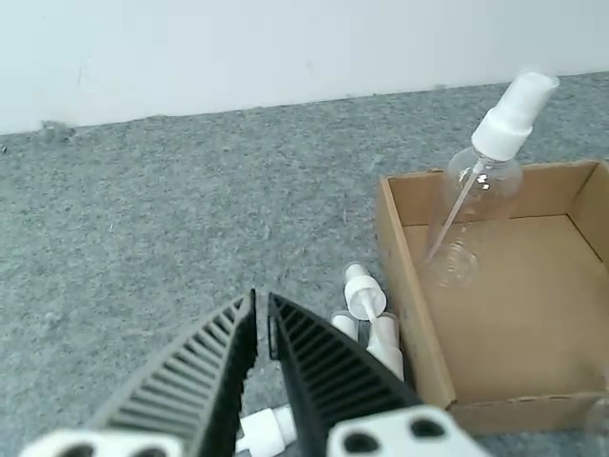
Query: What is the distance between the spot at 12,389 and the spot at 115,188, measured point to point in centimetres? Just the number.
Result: 21.6
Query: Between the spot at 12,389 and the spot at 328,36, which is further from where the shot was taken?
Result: spot at 328,36
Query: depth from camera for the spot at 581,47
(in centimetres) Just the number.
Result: 52.8
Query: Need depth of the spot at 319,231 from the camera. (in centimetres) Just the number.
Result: 39.1
